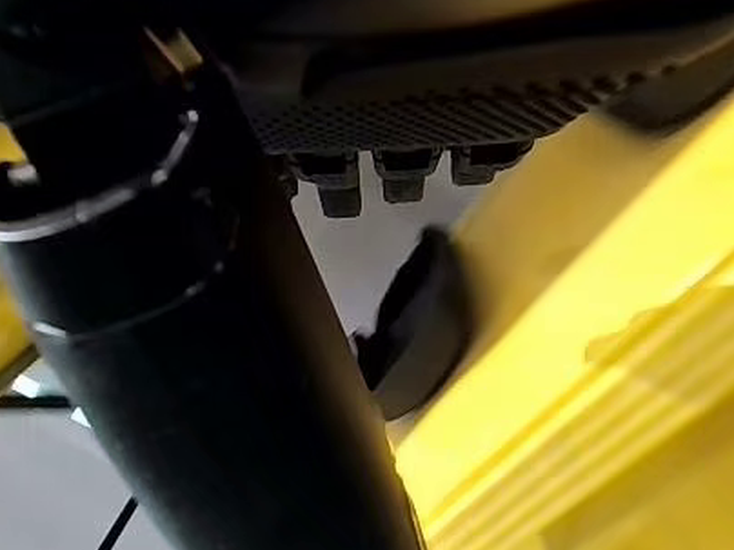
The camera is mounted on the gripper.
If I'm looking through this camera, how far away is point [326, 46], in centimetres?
5.4 centimetres
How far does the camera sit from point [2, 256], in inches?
2.0 inches
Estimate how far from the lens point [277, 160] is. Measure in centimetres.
9.7 centimetres
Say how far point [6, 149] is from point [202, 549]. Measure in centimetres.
31.4 centimetres
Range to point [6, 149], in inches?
12.0 inches
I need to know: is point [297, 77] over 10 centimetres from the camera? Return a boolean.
false
